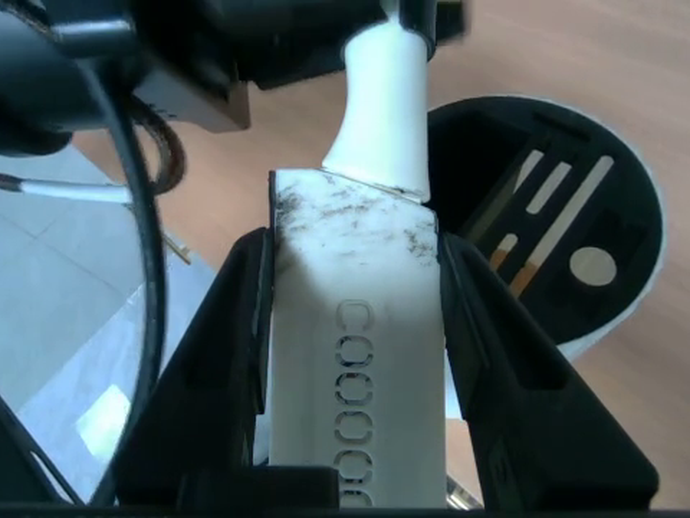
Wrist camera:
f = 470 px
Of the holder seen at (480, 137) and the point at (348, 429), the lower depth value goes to the point at (348, 429).
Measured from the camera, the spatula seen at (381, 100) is 132 mm away.
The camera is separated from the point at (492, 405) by 88 mm.
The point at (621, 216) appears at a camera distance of 229 mm.
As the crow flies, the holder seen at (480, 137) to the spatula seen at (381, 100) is 146 mm.
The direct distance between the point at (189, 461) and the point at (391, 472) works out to 62 mm.
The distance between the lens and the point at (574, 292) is 218 mm.
